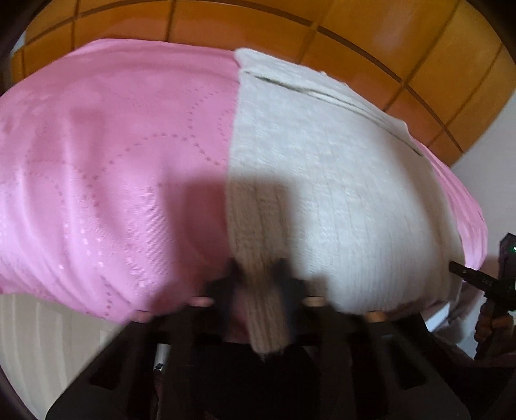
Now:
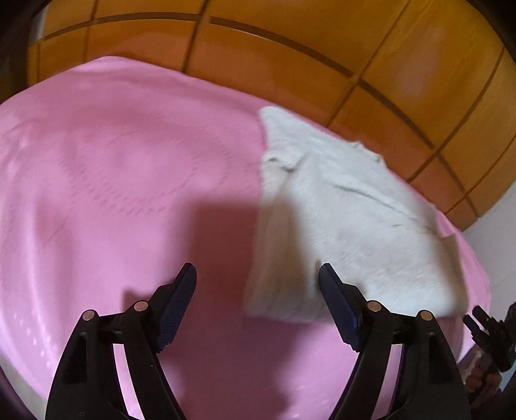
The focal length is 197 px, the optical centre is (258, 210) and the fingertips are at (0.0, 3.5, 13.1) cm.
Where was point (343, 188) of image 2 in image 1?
[305, 88]
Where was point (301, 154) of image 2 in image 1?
[267, 70]
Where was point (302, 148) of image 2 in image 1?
[268, 67]
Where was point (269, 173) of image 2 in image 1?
[244, 78]
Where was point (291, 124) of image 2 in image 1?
[260, 57]
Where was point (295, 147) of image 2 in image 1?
[263, 67]
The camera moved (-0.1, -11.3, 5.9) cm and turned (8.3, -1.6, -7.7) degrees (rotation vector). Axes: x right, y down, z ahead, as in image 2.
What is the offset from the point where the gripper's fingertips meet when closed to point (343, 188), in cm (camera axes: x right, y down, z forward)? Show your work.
In image 1: (305, 88)
Lens distortion: too large to triangulate
Depth ≈ 22.9 cm
Right of the camera ≈ 10.8 cm
Down from the camera ≈ -2.9 cm
From the fingertips = (right, down, depth) − fingertips = (10.8, -2.9, 22.9) − (0.0, 3.5, 13.1) = (10.8, -6.4, 9.8) cm
Between the fingers? no
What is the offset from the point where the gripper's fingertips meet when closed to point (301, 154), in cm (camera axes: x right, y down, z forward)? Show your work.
In image 1: (267, 70)
Lens distortion: too large to triangulate
Depth ≈ 22.1 cm
Right of the camera ≈ 5.0 cm
Down from the camera ≈ -6.6 cm
From the fingertips = (right, down, depth) − fingertips = (5.0, -6.6, 22.1) − (0.0, 3.5, 13.1) = (5.0, -10.1, 9.0) cm
Between the fingers? no
